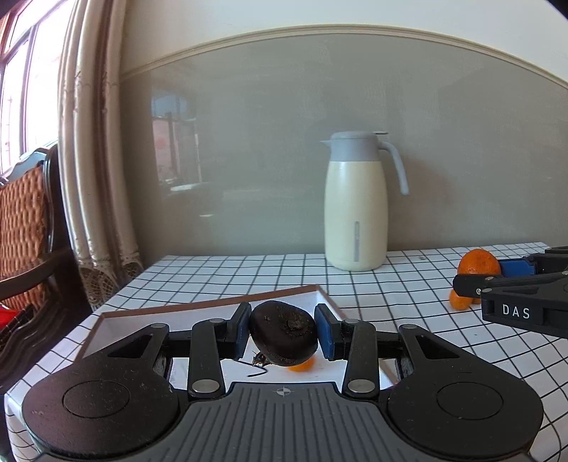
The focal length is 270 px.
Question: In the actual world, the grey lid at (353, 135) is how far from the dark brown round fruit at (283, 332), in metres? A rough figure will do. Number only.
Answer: 0.44

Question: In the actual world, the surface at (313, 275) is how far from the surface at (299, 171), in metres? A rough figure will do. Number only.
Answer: 0.25

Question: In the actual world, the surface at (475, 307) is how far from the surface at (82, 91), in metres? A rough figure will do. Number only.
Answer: 0.99

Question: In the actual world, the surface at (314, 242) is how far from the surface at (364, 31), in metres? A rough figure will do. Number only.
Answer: 0.57

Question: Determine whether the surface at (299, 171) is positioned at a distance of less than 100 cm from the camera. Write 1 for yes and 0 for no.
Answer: 1

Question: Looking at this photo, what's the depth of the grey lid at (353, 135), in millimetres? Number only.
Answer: 458

